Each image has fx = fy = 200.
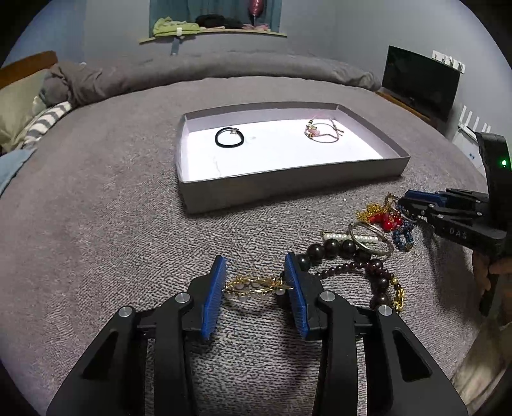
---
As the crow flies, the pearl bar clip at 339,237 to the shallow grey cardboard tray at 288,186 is 0.063 meters.
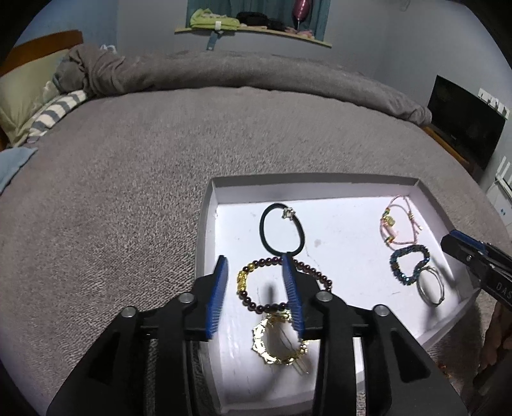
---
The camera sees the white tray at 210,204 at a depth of 0.172 meters.
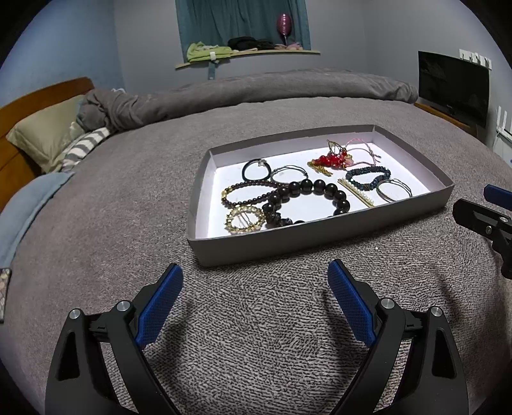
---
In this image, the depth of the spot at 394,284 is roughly 0.116 meters.
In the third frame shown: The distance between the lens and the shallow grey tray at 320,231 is 0.144 meters.
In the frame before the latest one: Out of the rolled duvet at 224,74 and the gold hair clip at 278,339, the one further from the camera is the rolled duvet.
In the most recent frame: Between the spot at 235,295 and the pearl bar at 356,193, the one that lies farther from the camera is the pearl bar at 356,193.
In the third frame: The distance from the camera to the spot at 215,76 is 1.714 meters.
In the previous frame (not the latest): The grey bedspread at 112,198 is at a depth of 0.188 meters.
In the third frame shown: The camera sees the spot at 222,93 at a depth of 0.654 meters.
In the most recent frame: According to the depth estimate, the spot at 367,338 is 0.056 meters from the camera.
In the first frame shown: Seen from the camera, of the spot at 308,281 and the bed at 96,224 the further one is the bed at 96,224.
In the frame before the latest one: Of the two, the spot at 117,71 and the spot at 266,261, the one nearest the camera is the spot at 266,261.
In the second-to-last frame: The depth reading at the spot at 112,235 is 0.157 meters.
